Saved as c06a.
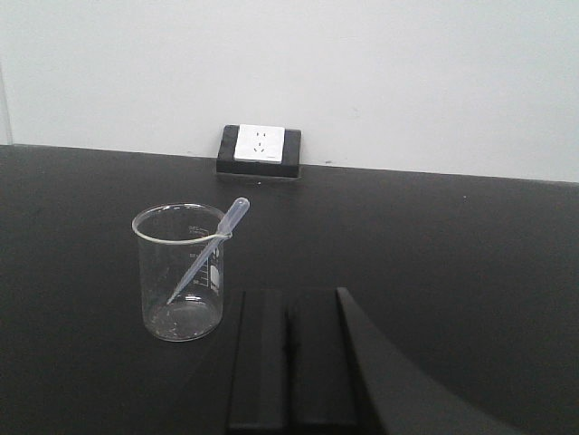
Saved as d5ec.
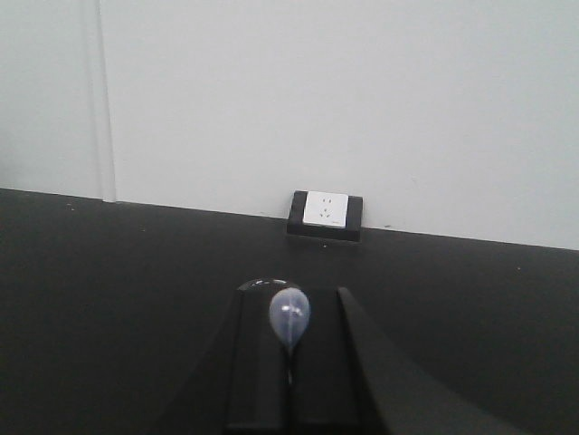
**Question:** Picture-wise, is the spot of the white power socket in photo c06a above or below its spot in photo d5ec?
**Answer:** above

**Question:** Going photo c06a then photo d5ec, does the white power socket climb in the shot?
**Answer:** no

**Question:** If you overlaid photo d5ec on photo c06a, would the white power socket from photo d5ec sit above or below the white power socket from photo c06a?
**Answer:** below

